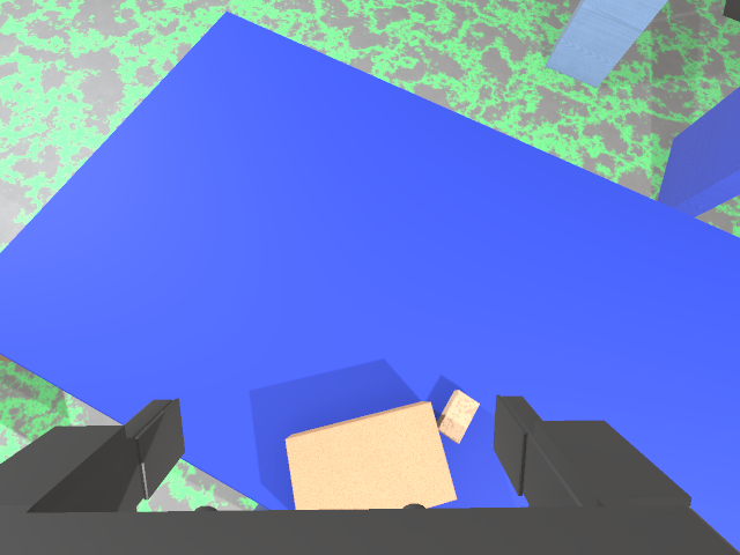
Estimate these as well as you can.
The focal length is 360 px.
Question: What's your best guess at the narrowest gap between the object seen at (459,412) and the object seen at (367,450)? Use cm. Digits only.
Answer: 0.7

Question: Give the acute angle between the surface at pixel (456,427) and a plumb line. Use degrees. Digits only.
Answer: 90

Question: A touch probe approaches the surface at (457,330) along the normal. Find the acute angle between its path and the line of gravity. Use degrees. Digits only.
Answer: 0

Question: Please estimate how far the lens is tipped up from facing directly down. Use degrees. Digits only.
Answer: 19

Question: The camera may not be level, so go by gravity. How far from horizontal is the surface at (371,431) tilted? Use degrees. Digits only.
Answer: 0

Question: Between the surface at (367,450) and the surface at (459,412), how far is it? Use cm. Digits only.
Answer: 13.4

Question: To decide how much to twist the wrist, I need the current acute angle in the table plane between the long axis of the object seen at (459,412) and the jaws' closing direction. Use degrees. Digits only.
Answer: 56

